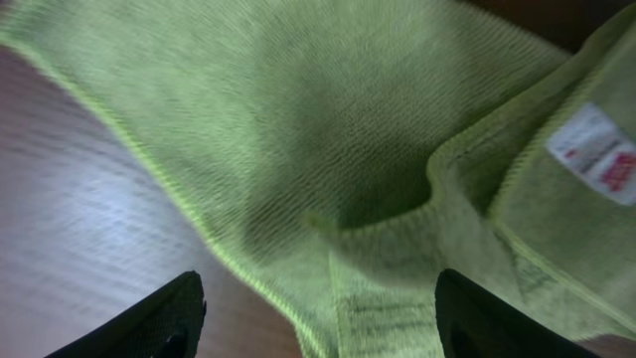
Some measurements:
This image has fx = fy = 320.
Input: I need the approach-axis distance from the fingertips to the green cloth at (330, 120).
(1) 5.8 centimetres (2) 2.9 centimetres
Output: (1) 5.8 centimetres
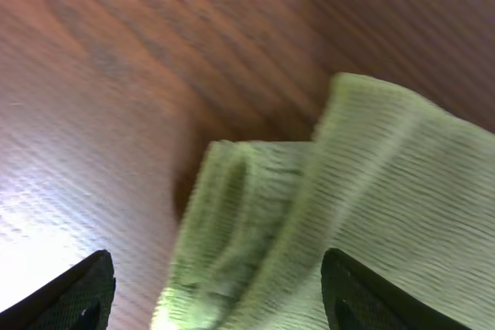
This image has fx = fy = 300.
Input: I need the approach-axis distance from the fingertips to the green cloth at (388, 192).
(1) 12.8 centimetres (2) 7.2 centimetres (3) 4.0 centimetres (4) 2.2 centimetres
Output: (3) 4.0 centimetres
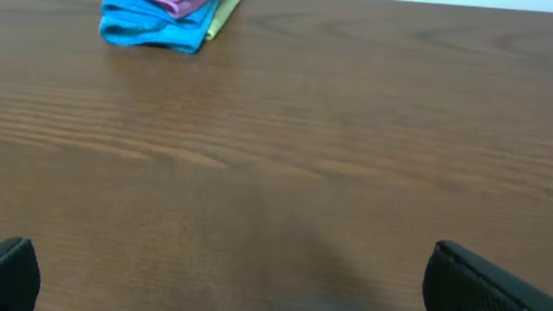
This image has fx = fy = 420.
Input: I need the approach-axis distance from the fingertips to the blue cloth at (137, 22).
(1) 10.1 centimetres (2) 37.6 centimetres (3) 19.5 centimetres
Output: (2) 37.6 centimetres
